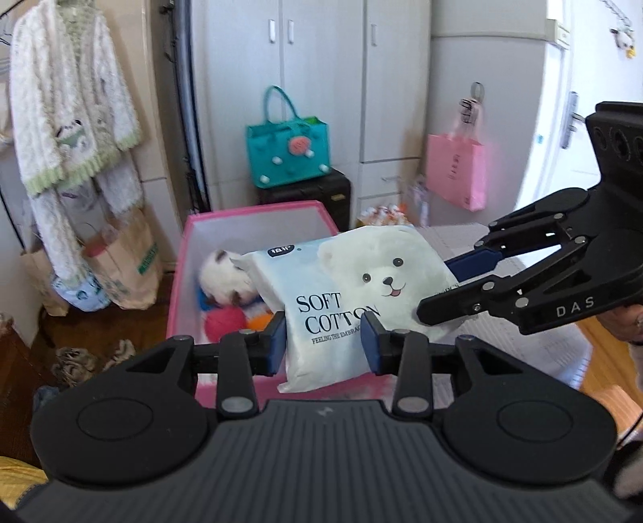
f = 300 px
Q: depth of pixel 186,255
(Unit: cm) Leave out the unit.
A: 36.2
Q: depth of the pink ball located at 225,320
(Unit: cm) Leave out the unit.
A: 34.9
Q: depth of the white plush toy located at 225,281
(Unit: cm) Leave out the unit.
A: 36.0
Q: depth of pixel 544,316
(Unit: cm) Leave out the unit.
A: 10.5
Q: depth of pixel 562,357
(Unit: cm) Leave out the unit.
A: 32.2
